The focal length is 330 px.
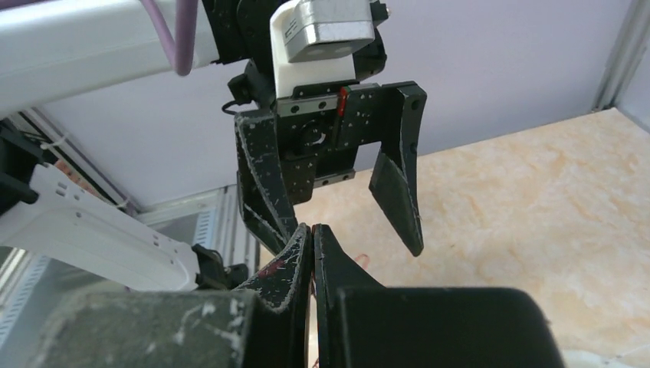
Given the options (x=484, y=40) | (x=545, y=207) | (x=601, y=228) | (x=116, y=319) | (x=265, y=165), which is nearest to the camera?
(x=116, y=319)

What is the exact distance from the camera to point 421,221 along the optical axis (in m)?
0.552

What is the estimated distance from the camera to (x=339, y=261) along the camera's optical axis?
9.8 cm

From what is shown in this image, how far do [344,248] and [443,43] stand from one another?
38.3cm

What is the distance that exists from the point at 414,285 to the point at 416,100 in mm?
331

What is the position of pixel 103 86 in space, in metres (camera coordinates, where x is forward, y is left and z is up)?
(0.229, 0.155, 0.070)

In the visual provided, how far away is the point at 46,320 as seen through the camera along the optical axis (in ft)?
1.939

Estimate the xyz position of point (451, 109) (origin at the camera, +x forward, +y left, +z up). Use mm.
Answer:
(648, -248, 151)

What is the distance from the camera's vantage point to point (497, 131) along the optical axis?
697mm

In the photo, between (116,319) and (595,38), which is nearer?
(116,319)

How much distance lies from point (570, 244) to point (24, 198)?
2.048ft

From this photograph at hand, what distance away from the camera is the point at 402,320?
1.25 inches

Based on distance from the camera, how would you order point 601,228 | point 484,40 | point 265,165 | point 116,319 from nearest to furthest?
1. point 116,319
2. point 265,165
3. point 601,228
4. point 484,40

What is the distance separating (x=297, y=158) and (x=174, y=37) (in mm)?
113

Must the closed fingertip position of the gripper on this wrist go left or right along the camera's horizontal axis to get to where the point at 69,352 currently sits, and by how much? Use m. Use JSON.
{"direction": "left", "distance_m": 0.019}

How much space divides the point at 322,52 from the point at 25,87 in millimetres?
193

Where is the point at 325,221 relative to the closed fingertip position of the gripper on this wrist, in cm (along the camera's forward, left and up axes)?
(45.3, -0.4, -4.4)

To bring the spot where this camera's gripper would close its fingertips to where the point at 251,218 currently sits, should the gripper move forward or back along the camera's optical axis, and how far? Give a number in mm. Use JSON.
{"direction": "forward", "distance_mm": 98}

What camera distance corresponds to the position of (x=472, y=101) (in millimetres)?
640

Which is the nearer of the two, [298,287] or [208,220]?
[298,287]

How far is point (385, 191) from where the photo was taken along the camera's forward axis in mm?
270

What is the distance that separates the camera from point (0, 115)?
0.216 meters

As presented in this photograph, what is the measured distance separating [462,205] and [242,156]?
0.449 metres

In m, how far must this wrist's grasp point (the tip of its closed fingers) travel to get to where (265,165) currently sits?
0.072

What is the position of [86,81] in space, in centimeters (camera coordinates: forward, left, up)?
(22.2, 16.2, 7.1)

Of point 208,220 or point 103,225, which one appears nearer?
point 103,225

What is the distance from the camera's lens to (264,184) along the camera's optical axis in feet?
0.676
